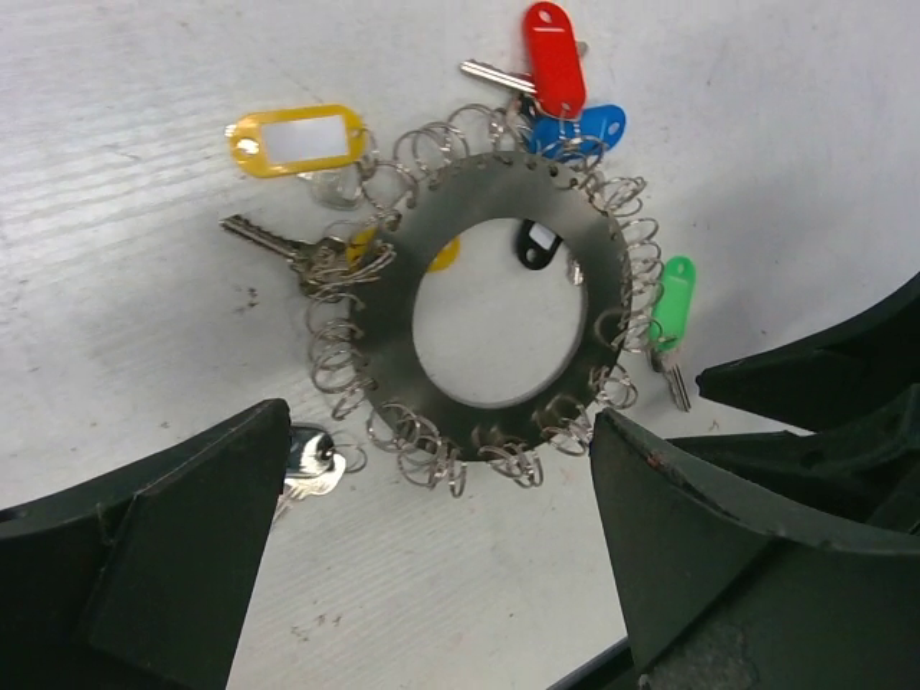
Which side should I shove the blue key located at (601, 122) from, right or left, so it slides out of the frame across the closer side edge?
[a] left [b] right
a
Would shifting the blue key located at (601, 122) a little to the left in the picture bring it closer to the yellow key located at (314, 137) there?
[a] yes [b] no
a
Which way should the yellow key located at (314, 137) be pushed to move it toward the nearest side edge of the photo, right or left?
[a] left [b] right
a
